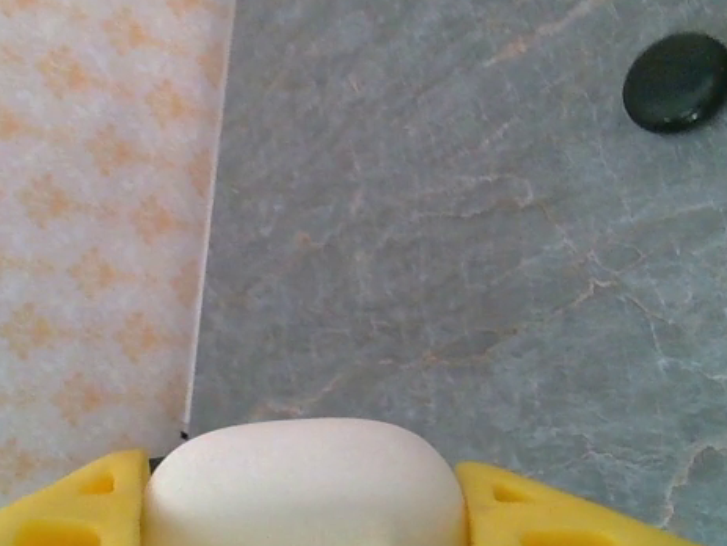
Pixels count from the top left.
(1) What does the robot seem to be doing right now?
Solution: holding or moving a white object
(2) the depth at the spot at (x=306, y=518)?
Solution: Approximately 0.070 m.
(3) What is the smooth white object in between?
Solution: the two yellow gripper fingers
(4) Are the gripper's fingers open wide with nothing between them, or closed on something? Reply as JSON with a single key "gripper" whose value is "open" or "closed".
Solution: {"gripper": "closed"}
